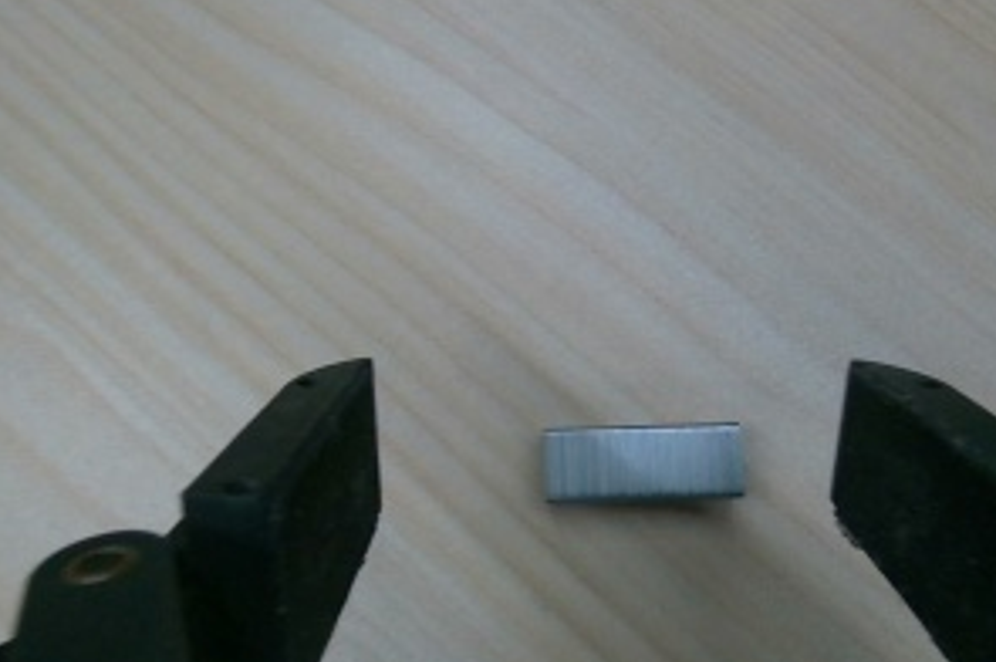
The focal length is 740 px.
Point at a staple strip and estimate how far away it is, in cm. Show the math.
Location: (643, 461)
Edges: (541, 462), (744, 462)
Size in the image = 744 - 541 = 203 px
Real size: about 3.5 cm
Distance = focal length * real size / size in the image = 740 * 3.5 / 203 = 12.8 cm
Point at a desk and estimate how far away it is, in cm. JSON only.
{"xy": [339, 160], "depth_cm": 14.9}
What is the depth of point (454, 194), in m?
0.15
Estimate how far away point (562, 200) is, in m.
0.14
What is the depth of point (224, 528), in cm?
6.3
